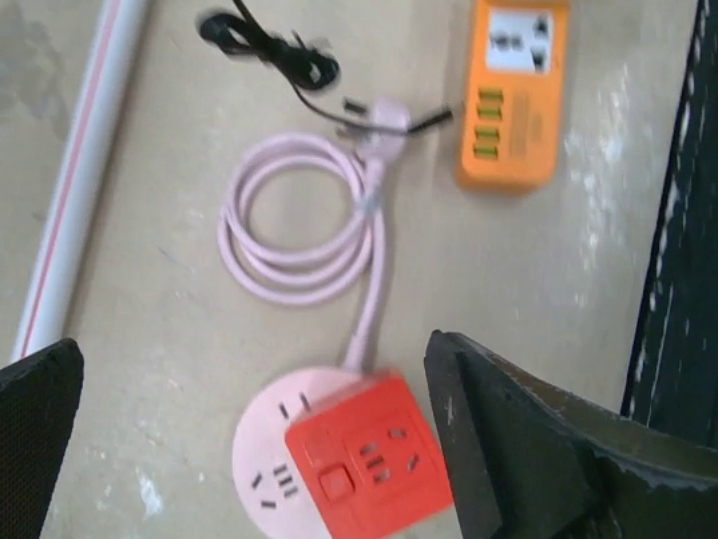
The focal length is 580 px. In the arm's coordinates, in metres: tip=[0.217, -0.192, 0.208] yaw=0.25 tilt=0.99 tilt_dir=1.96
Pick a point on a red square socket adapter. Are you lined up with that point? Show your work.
Red square socket adapter: at (361, 444)
Where the gripper would land if lowered straight down: (347, 335)
Offset right in the picture ≈ 0.015 m
Offset up in the picture ≈ -0.045 m
Picture right, in the arm's axes = (cos(yaw), sin(yaw)) = (cos(0.25), sin(0.25)) = (0.969, 0.247)
Picture up, in the arm's axes = (-sin(yaw), cos(yaw)) = (-0.247, 0.969)
Move = offset right * picture right + offset up * picture up = 0.015 * (0.969, 0.247) + (-0.045) * (-0.247, 0.969) = (0.026, -0.040) m
Goal = tip + move = (0.217, -0.192) + (0.026, -0.040) = (0.243, -0.232) m
Length of the move = sqrt(0.026^2 + (-0.040)^2) = 0.048 m
Lined up (within 0.02 m)? 0.048 >= 0.02, so no
